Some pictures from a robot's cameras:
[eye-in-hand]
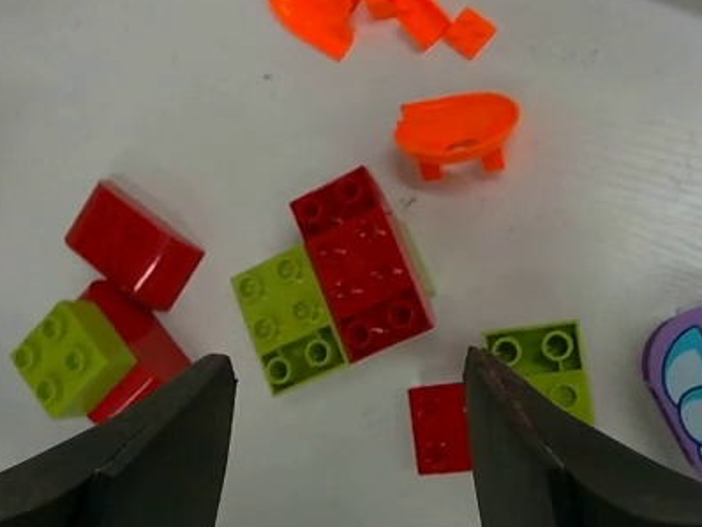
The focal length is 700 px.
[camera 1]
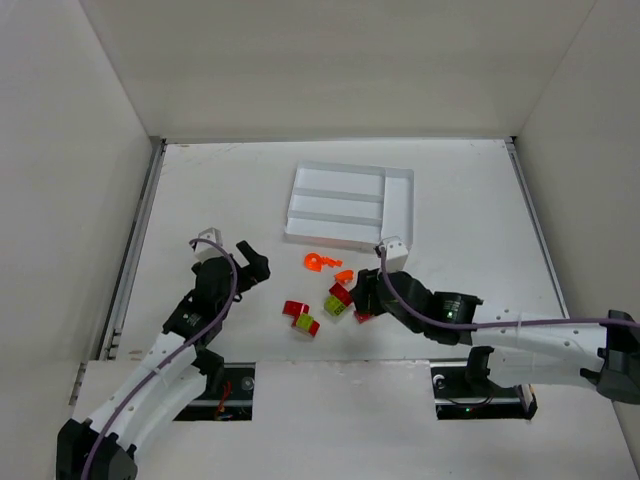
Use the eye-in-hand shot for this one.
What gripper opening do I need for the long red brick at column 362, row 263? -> 31 mm.
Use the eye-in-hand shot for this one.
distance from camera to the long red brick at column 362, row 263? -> 241 mm.
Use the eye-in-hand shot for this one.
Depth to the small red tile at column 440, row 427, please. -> 247 mm.
